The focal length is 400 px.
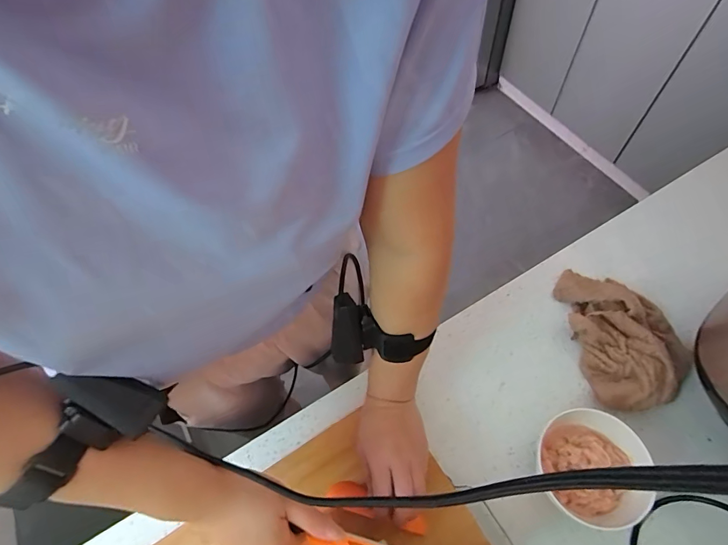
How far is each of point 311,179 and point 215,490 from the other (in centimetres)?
26.0

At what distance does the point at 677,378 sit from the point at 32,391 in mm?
658

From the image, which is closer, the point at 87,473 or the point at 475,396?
the point at 87,473

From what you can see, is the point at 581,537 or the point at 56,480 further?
the point at 581,537

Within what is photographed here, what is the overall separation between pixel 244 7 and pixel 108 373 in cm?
25.3

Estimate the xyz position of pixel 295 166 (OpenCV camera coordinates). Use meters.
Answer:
(-0.036, -0.056, 0.213)

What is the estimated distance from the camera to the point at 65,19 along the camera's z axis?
0.136 meters

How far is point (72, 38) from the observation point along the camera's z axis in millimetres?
139

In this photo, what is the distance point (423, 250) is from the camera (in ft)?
0.987

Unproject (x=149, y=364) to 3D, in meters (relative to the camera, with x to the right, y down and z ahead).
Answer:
(-0.160, 0.069, 0.297)

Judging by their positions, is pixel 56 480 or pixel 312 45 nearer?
pixel 312 45

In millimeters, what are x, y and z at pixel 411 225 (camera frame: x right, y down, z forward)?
(35, -34, 292)

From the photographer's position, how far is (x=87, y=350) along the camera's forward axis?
0.817ft

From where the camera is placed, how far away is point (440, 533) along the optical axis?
16.30 inches

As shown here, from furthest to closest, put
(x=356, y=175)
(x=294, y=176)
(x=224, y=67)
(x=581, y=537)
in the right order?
(x=581, y=537), (x=356, y=175), (x=294, y=176), (x=224, y=67)

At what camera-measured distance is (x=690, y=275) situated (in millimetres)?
849

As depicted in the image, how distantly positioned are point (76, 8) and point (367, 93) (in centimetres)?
11.9

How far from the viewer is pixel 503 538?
426 mm

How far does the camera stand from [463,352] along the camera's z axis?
1.771 ft

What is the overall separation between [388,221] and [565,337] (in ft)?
1.266

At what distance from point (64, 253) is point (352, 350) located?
264 millimetres

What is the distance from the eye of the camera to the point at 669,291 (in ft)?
2.930

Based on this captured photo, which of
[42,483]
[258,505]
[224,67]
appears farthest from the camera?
[258,505]
